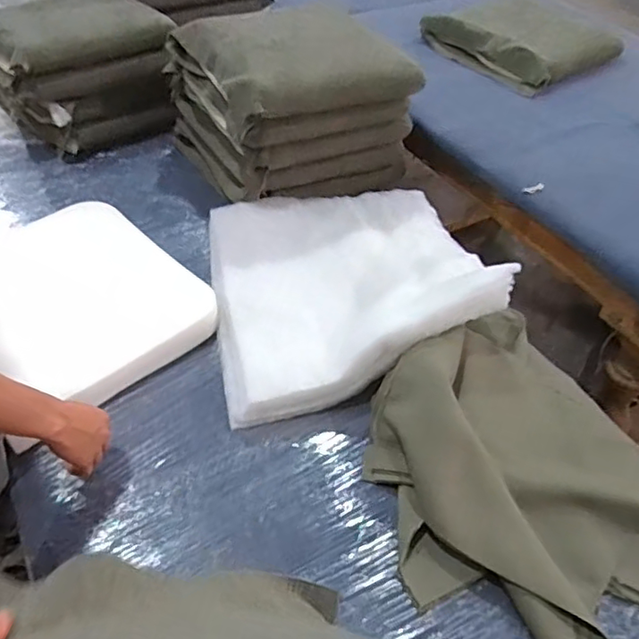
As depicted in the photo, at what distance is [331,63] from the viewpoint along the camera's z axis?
3.763ft

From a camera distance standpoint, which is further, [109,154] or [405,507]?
[109,154]

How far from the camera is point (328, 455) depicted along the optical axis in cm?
93.5

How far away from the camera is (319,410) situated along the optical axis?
97.9 centimetres

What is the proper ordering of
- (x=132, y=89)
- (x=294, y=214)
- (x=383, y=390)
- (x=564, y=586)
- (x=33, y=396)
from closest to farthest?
(x=33, y=396) → (x=564, y=586) → (x=383, y=390) → (x=294, y=214) → (x=132, y=89)

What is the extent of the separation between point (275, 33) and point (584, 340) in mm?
1432

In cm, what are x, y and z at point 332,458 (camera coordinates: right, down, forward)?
(2.0, 22.2, 92.9)

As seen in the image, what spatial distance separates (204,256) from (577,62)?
1.172 metres

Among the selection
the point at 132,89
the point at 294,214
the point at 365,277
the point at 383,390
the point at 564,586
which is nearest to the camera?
the point at 564,586

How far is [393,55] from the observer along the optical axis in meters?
1.223

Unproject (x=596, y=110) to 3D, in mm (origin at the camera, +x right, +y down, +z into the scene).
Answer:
(717, -541, 1527)

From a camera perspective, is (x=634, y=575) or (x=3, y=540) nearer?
(x=634, y=575)

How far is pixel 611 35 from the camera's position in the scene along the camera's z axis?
65.87 inches

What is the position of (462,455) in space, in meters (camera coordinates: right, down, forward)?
(0.207, 0.197, 0.846)

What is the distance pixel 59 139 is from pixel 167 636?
51.05 inches

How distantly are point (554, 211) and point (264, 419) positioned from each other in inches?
30.65

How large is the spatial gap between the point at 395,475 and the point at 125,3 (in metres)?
1.362

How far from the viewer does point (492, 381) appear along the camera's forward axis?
1035 mm

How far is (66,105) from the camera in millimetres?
1391

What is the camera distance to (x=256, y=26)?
1307 mm

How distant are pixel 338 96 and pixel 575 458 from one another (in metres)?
0.791

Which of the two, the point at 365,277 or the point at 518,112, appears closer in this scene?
the point at 365,277

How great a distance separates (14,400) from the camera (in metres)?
0.655
